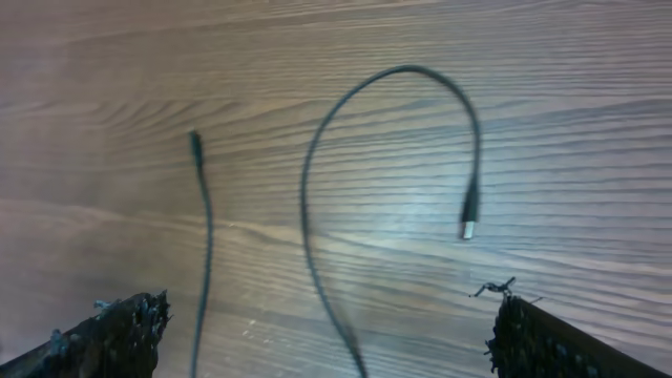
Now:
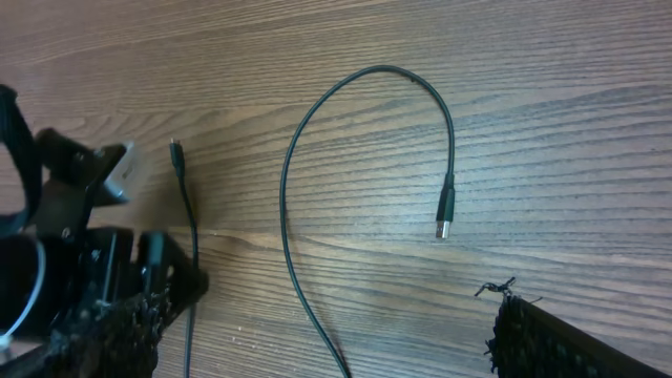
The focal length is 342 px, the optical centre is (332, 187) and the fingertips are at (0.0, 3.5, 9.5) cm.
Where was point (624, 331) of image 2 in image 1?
[646, 339]
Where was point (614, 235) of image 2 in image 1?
[638, 244]
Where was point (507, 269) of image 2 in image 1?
[529, 272]
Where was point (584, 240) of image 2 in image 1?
[607, 248]
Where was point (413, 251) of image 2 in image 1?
[434, 251]
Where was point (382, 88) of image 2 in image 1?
[409, 88]
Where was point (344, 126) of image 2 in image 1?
[369, 123]
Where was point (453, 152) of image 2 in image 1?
[479, 154]
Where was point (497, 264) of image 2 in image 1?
[519, 267]
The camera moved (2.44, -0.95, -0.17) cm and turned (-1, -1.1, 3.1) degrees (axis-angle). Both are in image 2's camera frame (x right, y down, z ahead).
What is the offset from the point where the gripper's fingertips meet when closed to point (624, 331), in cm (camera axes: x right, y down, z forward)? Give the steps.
In image 1: (646, 339)
Lens distortion: small
Without the rotation = (646, 339) rotated by (1, 1.1, -3.1) degrees = (664, 317)
Parallax in x = 664 - 624 = 40 px
Pixels from centre = 664 - 332 = 332 px
Depth = (focal length × move right - pixels from centre × move ahead) / parallax = (342 × 2.44 - 332 × (-0.17)) / 40 = (834.48 - (-56.44)) / 40 = 890.92 / 40 = 22.3 cm
Right of the camera ≈ 19.3 cm
Down from the camera ≈ 9.5 cm
From the fingertips = (right, down, depth) - fingertips = (19.3, 9.5, 22.3) - (0.0, 3.5, 9.5) = (19.3, 6.0, 12.8) cm
Between the fingers? no
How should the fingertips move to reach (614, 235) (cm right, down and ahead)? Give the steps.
In image 1: (638, 244)
Lens distortion: small
Without the rotation = (638, 244) rotated by (1, 1.1, -3.1) degrees = (652, 222)
Parallax in x = 652 - 614 = 38 px
Pixels from centre = 652 - 332 = 320 px
Depth = (focal length × move right - pixels from centre × move ahead) / parallax = (342 × 2.44 - 320 × (-0.17)) / 38 = (834.48 - (-54.4)) / 38 = 888.88 / 38 = 23.4 cm
Right of the camera ≈ 19.6 cm
Down from the camera ≈ 3.4 cm
From the fingertips = (right, down, depth) - fingertips = (19.6, 3.4, 23.4) - (0.0, 3.5, 9.5) = (19.6, -0.1, 13.9) cm
Between the fingers? no
